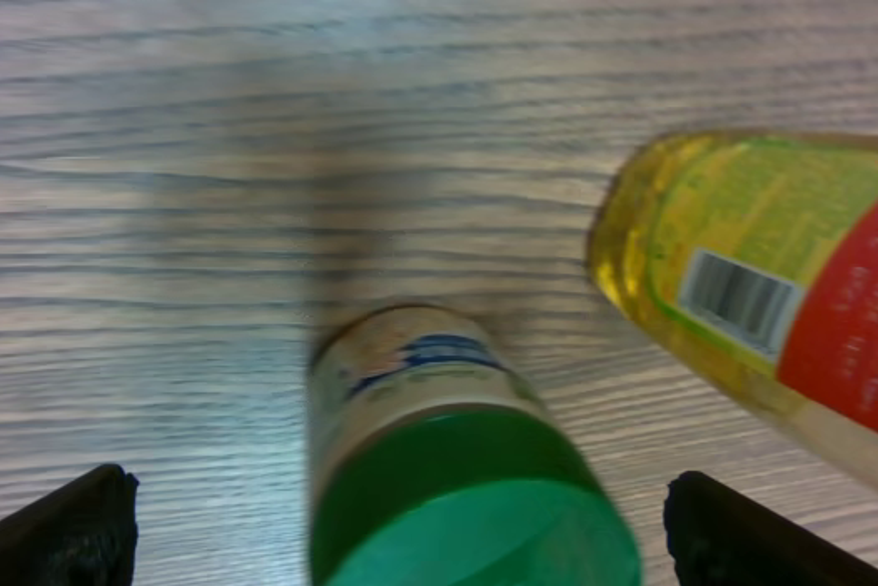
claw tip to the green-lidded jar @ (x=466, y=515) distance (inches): 0.4
